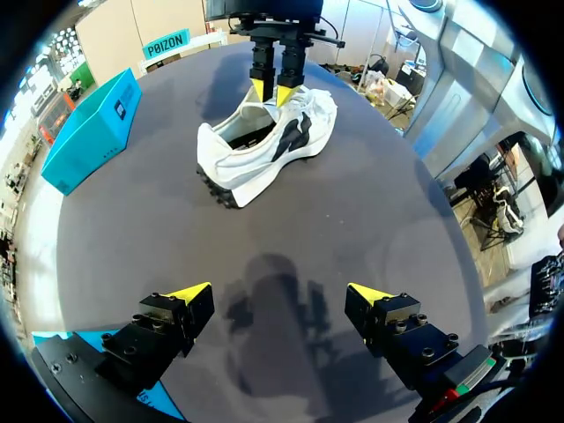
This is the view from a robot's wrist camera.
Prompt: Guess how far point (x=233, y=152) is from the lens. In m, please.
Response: The depth is 0.195 m.

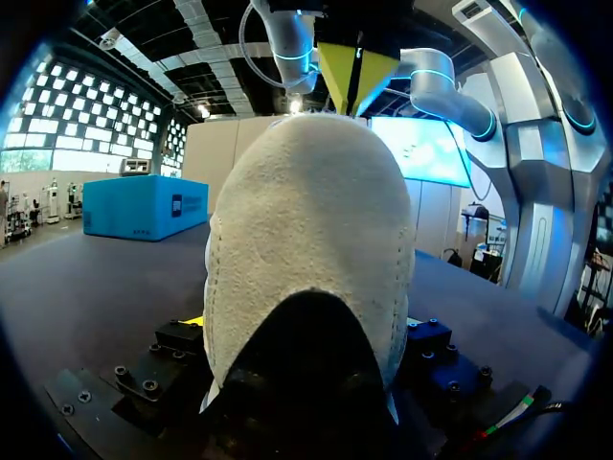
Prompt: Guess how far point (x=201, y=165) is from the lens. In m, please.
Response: The depth is 2.314 m.

